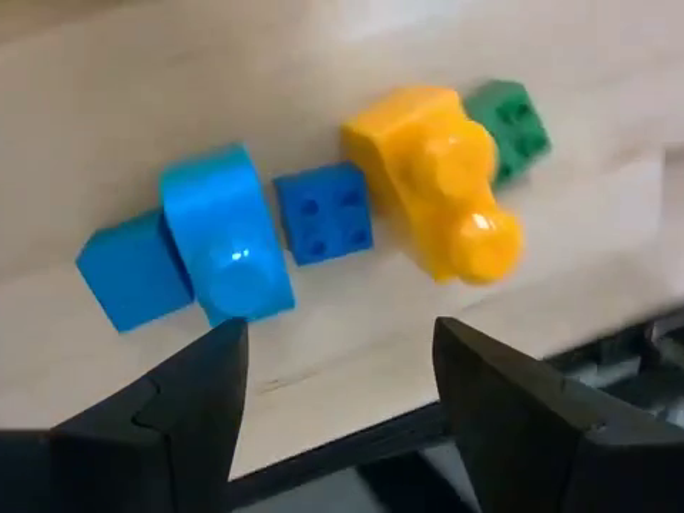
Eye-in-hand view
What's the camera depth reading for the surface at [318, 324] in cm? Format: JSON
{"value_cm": 21.6}

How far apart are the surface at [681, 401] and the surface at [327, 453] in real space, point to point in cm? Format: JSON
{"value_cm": 17.9}

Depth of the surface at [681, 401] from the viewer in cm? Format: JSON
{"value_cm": 24.0}

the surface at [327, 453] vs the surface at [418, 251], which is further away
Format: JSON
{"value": "surface at [327, 453]"}

